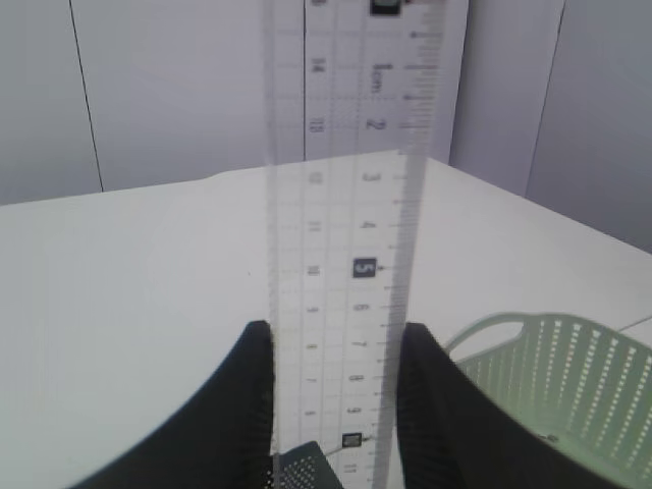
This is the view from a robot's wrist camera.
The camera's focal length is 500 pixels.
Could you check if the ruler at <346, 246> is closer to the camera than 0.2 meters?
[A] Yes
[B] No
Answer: [A]
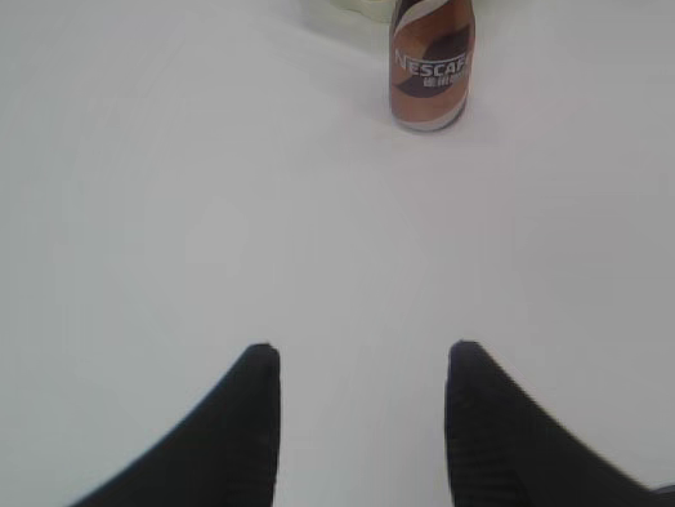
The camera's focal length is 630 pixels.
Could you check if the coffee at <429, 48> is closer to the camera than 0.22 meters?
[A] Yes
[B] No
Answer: [B]
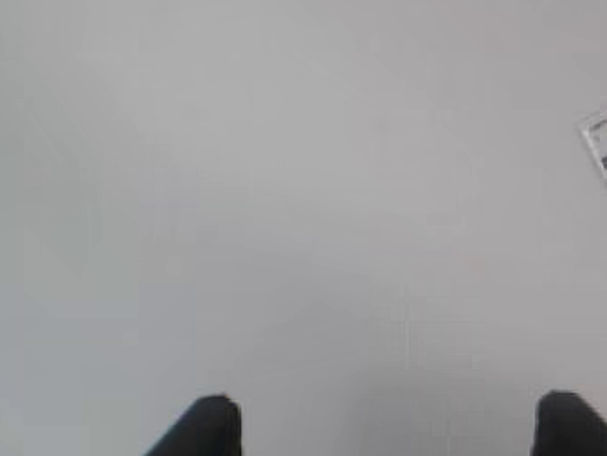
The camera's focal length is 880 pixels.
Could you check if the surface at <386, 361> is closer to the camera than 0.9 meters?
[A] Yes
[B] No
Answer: [A]
